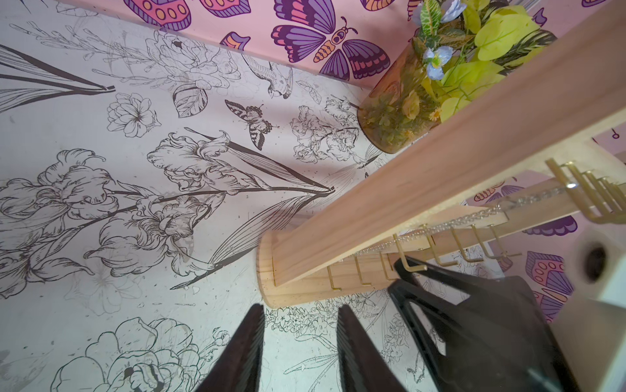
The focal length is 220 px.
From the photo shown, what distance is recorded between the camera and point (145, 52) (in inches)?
12.68

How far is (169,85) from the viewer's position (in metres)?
0.319

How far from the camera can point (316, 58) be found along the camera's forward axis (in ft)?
1.713

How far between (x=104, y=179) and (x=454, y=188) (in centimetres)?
31.7

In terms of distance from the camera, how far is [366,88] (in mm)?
626

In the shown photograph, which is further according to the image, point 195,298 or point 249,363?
point 195,298

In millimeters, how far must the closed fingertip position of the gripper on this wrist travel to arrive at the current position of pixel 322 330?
222

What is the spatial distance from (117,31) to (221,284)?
0.365 metres

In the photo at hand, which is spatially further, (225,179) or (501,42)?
(501,42)

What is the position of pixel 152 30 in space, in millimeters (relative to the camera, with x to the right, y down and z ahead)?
(-235, -239, 345)

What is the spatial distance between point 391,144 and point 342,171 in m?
0.160

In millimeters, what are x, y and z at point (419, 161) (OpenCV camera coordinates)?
(68, -17, 128)

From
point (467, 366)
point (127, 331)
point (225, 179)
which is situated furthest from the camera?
point (225, 179)

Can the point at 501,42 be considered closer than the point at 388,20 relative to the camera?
Yes

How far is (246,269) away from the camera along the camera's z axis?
0.878 ft

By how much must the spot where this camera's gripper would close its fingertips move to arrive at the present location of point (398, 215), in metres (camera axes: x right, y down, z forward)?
(0.058, -0.038, 0.038)

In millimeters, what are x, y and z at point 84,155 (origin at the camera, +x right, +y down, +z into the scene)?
(-236, -37, 237)

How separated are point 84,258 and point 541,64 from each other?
34.6 centimetres

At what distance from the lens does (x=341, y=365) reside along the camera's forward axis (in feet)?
0.297

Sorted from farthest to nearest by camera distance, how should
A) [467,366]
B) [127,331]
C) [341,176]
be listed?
[341,176], [127,331], [467,366]

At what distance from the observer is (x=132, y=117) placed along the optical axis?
10.89 inches

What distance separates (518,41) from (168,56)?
0.558m

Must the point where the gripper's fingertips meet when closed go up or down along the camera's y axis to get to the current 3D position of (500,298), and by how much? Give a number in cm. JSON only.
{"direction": "down", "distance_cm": 2.2}

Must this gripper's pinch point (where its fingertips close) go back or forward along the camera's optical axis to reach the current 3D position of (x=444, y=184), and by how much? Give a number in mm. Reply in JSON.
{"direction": "forward", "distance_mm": 20}

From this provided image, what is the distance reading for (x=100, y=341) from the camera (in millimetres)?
189

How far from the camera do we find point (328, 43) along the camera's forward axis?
500mm

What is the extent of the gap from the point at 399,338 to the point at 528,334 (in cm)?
22.6
